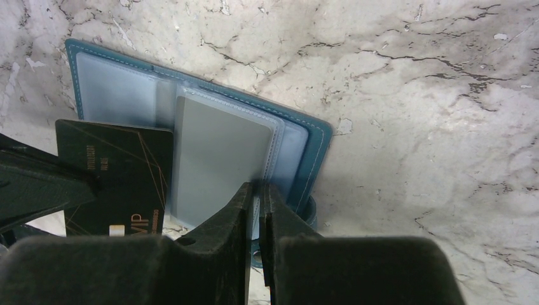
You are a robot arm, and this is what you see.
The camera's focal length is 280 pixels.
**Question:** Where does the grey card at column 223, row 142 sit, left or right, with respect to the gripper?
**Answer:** left

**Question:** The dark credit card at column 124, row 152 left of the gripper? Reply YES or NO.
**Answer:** YES

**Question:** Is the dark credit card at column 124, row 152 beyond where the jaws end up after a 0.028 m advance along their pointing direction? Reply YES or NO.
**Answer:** NO

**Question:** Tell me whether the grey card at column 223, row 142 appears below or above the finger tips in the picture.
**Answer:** above

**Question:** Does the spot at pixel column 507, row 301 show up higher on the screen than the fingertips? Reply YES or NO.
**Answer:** NO

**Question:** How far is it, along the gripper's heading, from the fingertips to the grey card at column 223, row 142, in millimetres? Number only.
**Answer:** 19

